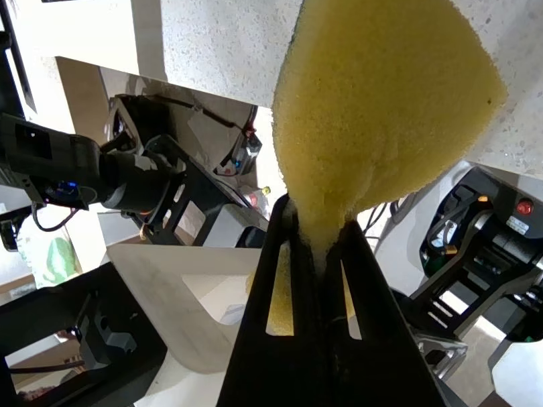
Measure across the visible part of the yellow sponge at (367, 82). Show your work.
Actual span ~ 5.1 cm
Opposite edges: (275, 146), (463, 17)
Apparent span = sqrt((463 - 275)**2 + (146 - 17)**2) = 228 px
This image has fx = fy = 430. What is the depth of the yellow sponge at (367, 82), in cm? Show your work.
Distance from the camera = focal length * actual span / apparent span = 430 * 5.1 / 228 = 9.6 cm
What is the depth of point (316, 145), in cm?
9.9
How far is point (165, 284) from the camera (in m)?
0.32
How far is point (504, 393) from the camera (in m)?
0.97
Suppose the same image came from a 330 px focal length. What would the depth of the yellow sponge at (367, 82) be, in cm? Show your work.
Distance from the camera = focal length * actual span / apparent span = 330 * 5.1 / 228 = 7.4 cm
